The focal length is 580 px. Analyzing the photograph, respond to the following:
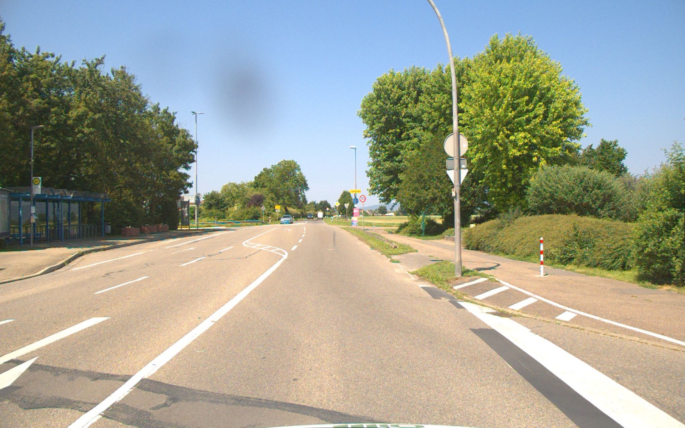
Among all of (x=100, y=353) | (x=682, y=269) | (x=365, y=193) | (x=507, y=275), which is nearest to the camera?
(x=100, y=353)

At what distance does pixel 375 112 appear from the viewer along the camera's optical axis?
5170cm

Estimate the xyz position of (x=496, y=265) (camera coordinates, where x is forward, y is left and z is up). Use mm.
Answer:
(17187, -4441, -1556)

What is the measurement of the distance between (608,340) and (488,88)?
30921 mm

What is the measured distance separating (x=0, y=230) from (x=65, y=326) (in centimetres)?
1901

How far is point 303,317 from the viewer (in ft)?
27.9

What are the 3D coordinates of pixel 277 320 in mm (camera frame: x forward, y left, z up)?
(8348, 1025, -1520)

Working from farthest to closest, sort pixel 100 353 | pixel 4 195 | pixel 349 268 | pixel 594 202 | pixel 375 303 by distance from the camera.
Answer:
pixel 4 195 > pixel 594 202 > pixel 349 268 > pixel 375 303 > pixel 100 353

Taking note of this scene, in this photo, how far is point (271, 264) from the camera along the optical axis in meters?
17.3

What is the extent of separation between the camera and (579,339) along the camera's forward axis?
735 centimetres

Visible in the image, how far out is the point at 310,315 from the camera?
8.74 meters

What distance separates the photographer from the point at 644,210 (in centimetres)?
1311

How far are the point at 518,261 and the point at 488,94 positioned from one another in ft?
66.6

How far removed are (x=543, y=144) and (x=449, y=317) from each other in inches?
1199

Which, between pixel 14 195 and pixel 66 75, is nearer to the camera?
pixel 14 195

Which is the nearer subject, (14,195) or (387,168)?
(14,195)

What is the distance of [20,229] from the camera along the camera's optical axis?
98.7 ft

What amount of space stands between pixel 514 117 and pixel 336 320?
3175 cm

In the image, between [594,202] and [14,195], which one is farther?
[14,195]

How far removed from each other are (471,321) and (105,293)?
744 cm

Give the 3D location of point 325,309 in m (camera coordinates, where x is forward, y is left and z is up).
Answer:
(9.27, 0.37, -1.51)

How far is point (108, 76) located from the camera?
36.5m

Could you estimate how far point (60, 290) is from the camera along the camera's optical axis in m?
12.2
